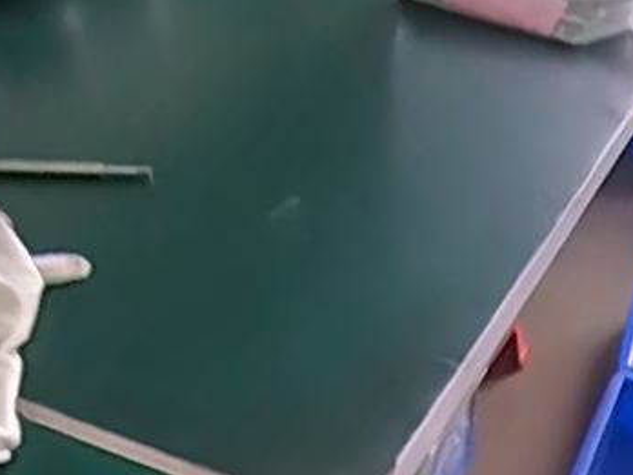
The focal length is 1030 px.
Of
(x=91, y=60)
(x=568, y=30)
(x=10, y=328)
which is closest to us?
(x=10, y=328)

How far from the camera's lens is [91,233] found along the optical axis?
0.628 metres

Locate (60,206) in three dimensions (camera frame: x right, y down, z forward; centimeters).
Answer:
(-14.5, -1.8, 59.6)

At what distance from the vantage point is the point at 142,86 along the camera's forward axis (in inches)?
40.52

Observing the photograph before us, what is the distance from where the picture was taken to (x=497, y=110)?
2.836 ft

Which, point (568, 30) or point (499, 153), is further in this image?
point (499, 153)

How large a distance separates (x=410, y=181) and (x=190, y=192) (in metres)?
0.354

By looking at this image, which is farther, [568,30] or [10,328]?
[568,30]

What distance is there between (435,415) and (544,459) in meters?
0.975

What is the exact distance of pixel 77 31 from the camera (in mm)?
904

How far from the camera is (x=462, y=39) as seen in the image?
2.739 ft

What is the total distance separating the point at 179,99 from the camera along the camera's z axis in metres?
1.091

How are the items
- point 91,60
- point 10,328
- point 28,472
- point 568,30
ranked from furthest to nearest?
point 91,60 > point 568,30 > point 10,328 > point 28,472

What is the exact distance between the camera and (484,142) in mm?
868

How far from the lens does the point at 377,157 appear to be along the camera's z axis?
85.0 cm

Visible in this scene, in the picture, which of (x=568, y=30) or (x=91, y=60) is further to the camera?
(x=91, y=60)

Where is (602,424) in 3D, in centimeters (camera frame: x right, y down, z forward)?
(35.4, 23.2, 125.2)

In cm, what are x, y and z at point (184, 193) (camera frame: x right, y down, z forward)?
(-14.3, -4.7, 113.0)

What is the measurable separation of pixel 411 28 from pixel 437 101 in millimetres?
67

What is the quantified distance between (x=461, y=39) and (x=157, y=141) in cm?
36.9

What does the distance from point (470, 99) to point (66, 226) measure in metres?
0.385

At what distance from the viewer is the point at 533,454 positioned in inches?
52.42

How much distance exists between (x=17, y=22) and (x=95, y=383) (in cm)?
42.2
